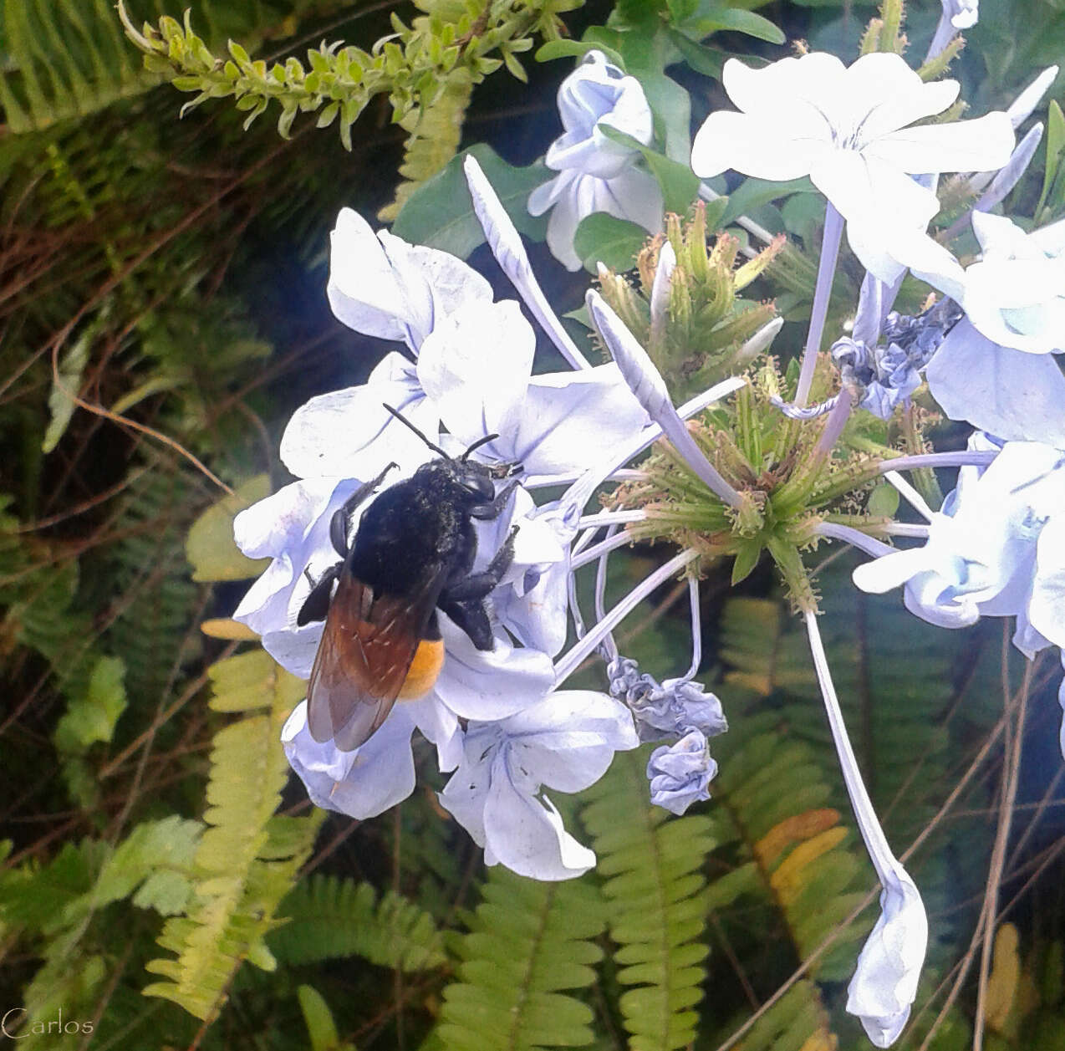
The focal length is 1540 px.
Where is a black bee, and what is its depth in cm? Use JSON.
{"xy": [401, 591], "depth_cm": 14.8}
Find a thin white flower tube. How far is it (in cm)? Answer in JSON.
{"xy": [655, 395], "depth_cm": 12.7}
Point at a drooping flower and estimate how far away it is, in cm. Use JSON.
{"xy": [854, 145], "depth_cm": 13.1}
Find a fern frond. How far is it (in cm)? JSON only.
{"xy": [236, 841], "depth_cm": 19.7}
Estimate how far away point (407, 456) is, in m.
0.145
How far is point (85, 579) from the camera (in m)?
0.254
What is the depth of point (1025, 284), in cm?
12.0
